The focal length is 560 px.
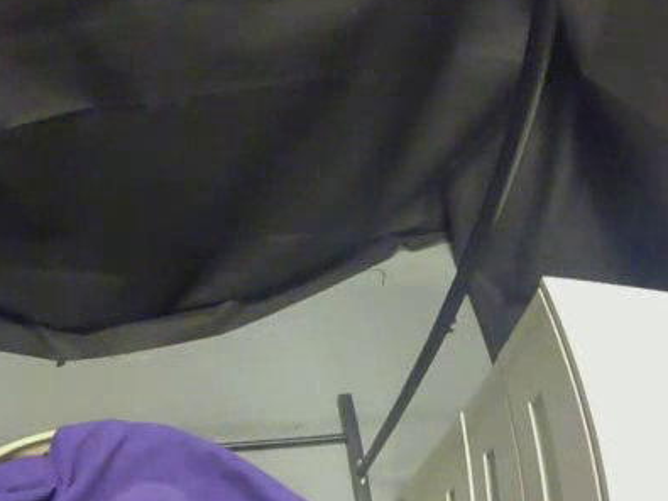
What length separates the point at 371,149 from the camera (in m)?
1.079

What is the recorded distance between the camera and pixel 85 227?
100.2 centimetres

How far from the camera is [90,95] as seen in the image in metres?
0.848

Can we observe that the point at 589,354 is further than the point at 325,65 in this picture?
No

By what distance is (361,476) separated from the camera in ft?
2.990

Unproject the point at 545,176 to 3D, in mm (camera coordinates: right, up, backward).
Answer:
(466, 203, -1111)

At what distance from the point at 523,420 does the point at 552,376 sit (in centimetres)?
7.7

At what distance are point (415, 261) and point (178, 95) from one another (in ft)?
2.463

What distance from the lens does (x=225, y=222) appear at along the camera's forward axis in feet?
3.577

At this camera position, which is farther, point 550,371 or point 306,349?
point 306,349

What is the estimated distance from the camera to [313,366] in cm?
110.6

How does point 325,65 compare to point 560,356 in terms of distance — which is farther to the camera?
point 325,65

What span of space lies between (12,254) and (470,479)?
977 mm

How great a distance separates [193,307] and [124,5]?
755 millimetres

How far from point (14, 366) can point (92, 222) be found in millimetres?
404

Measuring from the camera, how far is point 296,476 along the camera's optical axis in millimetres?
905

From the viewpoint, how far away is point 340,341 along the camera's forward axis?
45.94 inches

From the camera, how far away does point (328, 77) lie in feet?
3.133

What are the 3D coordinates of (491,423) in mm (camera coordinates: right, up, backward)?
(193, -206, -586)

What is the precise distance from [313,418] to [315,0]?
2.844 feet

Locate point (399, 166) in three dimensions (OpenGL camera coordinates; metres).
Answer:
(0.145, 0.200, -1.127)
